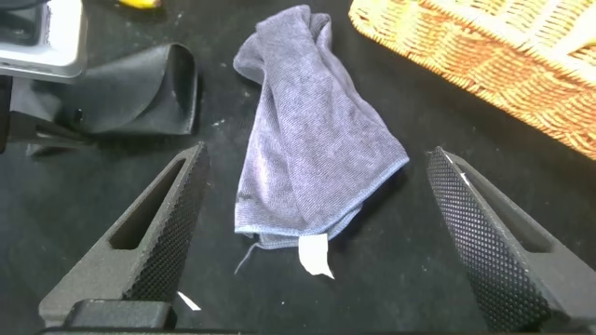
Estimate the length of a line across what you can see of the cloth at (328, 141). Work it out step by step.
Real span ~ 11.4 cm
Opposite edges: (248, 142), (397, 141)
Span in the image = sqrt((397 - 248)**2 + (142 - 141)**2) = 149 px
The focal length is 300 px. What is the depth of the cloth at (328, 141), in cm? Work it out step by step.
Depth = focal length * real span / span in the image = 300 * 11.4 / 149 = 23.0 cm
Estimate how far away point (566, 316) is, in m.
0.064
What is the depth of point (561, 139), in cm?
22.4
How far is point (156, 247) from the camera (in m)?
0.081
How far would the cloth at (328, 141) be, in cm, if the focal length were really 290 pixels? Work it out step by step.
Depth = focal length * real span / span in the image = 290 * 11.4 / 149 = 22.2 cm
